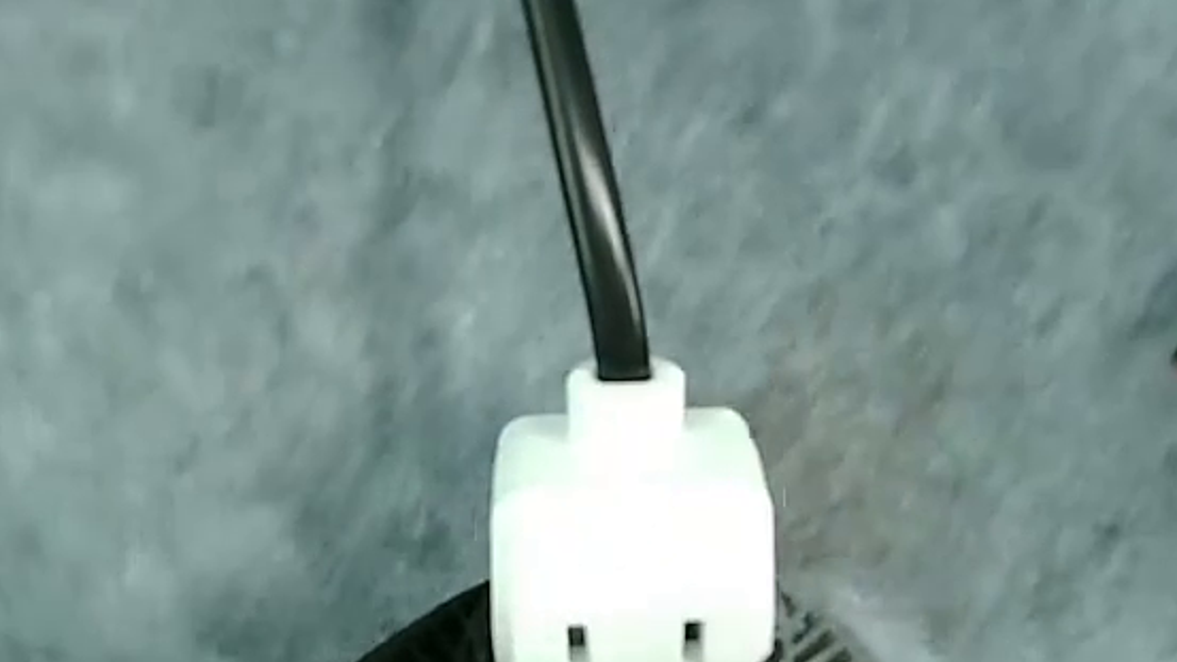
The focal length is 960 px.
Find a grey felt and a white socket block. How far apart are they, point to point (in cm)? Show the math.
Grey felt: at (235, 269), depth ~ 12.0 cm
White socket block: at (633, 505), depth ~ 10.3 cm
Gap across the image ~ 5.6 cm
Depth gap = 12.0 - 10.3 = 1.7 cm
Total distance = sqrt(gap across the image**2 + depth gap**2) = sqrt(5.6**2 + 1.7**2) = 5.9 cm
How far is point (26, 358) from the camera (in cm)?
12.2
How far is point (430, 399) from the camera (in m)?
0.132
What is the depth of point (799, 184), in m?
0.125
